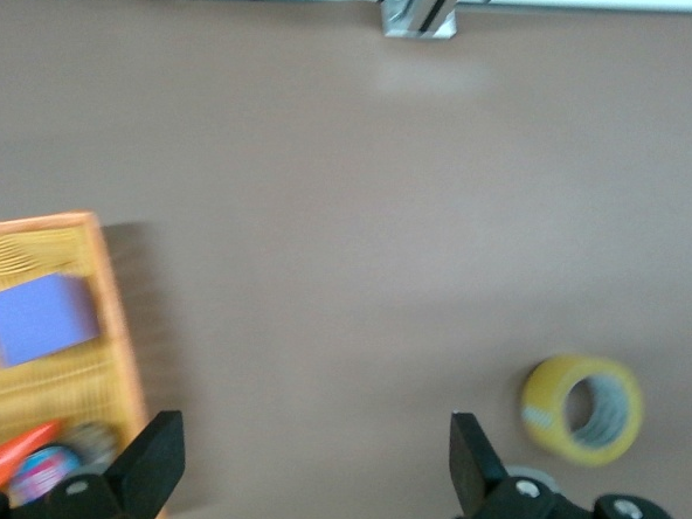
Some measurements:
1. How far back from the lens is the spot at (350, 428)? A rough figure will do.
47 cm
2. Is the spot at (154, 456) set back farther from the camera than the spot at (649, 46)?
Nope
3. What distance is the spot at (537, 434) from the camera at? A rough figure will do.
49 cm
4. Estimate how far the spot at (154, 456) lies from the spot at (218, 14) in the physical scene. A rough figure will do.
48 cm
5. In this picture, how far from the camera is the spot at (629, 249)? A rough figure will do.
54 cm
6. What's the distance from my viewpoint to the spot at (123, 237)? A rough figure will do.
45 cm
